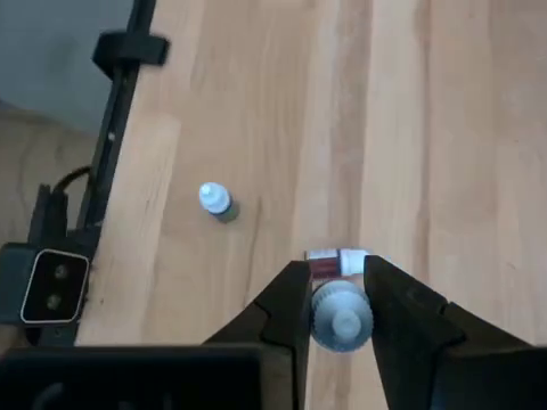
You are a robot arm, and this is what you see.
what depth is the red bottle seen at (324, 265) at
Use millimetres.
Around 228mm.
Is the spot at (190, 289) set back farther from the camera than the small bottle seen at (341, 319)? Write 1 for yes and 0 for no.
1
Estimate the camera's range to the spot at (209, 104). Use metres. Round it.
Depth: 0.28m.
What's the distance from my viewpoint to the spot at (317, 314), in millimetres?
About 88mm.
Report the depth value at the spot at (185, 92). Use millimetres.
The spot at (185, 92) sits about 290mm away.
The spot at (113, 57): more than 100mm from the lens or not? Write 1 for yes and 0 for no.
1
